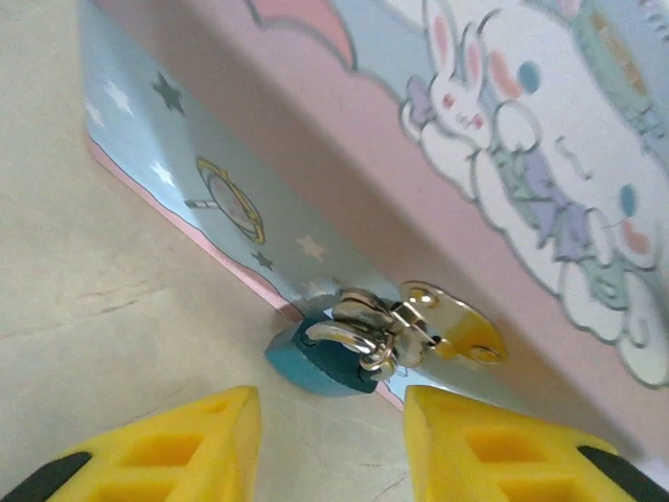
### 3 cm: is the tin at (523, 157) farther than that from the camera?
yes

### How much distance separates the camera from the spot at pixel (135, 458) (cm)? Reply in plain English.
It's 6.5 cm away.

### Compute the norm of the vector from the spot at pixel (135, 458) to the tin at (523, 157). I need it in cm. Reply in plain English.
Straight line: 8.0 cm.

### Tell me the distance from the viewpoint to the spot at pixel (205, 187). I need it in cm. Reply in plain English.
Roughly 8.6 cm.

### What distance separates the spot at pixel (512, 258) from the camera (cm)? Reply in plain English.
I'd say 6.1 cm.

### hey which is further back, the spot at pixel (586, 69) or the spot at pixel (597, 374)
Reply in plain English.
Looks like the spot at pixel (586, 69).

### How far is the spot at pixel (543, 95) from where the picture was taken (cm)? Reply in plain English.
Close to 7.6 cm.

### Please report the distance between the lens and the spot at pixel (558, 355). I need it in cm. Reply in plain English.
Somewhere near 6.3 cm.

